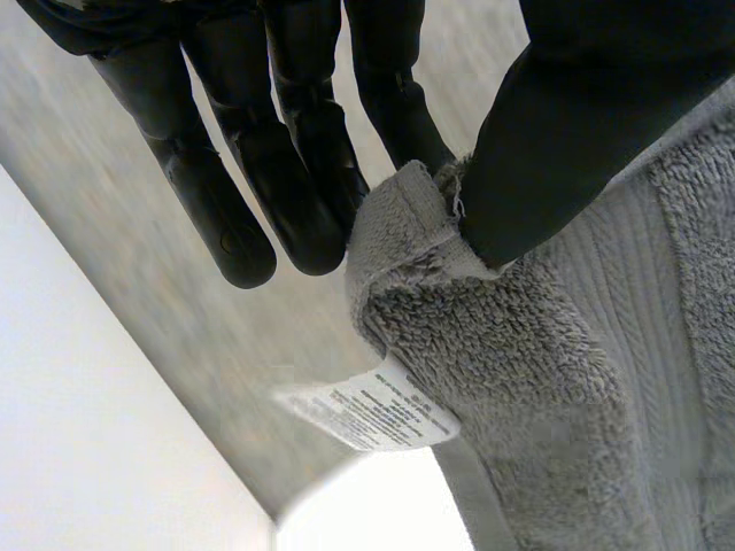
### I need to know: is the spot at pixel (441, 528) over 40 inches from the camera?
No

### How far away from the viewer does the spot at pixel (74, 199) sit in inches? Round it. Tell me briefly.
Roughly 25 inches from the viewpoint.

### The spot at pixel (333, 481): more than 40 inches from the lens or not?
No

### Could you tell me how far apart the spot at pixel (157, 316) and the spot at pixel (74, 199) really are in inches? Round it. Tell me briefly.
About 8 inches apart.

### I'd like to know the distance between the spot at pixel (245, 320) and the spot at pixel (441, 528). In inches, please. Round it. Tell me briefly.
roughly 16 inches

